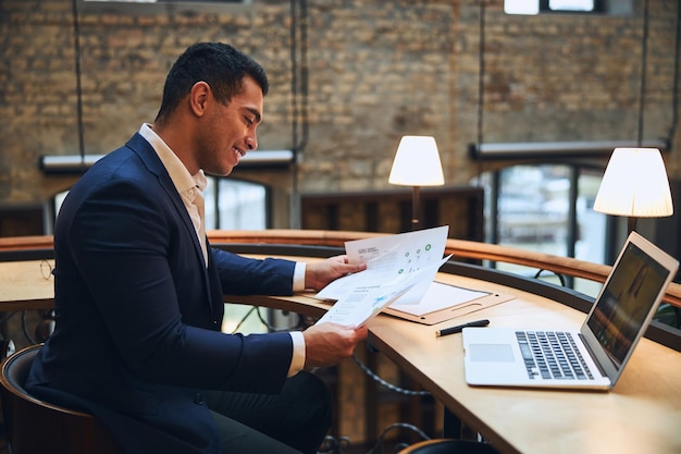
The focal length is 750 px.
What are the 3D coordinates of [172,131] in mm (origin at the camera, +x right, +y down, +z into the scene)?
(-407, -232, 1824)

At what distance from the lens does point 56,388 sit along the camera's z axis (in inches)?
65.2

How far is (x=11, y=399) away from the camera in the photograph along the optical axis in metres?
1.60

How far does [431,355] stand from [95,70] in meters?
5.78

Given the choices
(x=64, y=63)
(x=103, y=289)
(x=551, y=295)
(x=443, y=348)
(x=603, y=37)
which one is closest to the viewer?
(x=103, y=289)

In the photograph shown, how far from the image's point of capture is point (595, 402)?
1.49 m

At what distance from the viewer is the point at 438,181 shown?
4.01 metres

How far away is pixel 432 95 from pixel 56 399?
642 cm

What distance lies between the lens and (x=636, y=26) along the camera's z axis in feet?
26.7

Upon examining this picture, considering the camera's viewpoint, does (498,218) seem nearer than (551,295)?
No

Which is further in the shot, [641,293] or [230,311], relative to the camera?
[230,311]

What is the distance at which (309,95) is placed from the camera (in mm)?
7277

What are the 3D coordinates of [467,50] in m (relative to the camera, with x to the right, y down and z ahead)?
(1.29, -1.79, 7.66)

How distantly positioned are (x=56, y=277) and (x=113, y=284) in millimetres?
239

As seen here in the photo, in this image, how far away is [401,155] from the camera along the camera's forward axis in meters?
4.09

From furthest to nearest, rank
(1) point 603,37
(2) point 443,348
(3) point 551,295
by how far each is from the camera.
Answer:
(1) point 603,37 → (3) point 551,295 → (2) point 443,348

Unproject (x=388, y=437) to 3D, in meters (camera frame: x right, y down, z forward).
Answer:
(0.44, 1.91, 6.86)

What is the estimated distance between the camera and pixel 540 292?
2291mm

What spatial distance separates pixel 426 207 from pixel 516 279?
5378mm

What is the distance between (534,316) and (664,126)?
709cm

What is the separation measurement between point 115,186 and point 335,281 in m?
0.90

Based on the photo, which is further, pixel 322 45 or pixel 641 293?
pixel 322 45

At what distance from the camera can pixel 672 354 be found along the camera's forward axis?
1.79 metres
